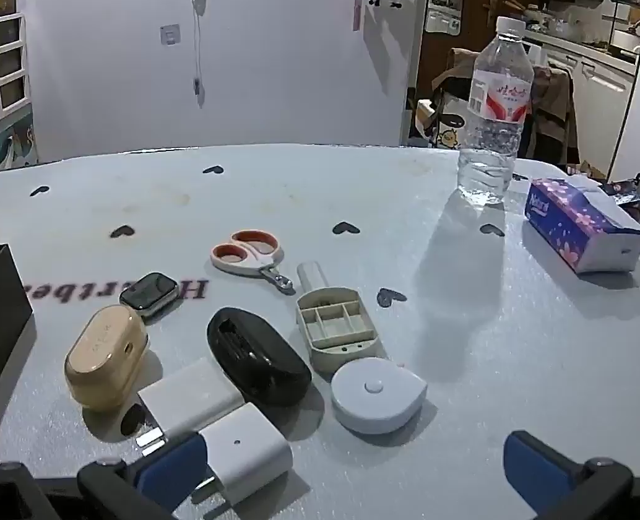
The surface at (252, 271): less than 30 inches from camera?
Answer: Yep
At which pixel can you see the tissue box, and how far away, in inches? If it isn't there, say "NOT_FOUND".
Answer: (583, 225), 15.4 inches
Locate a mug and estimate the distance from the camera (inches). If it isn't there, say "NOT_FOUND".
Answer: NOT_FOUND
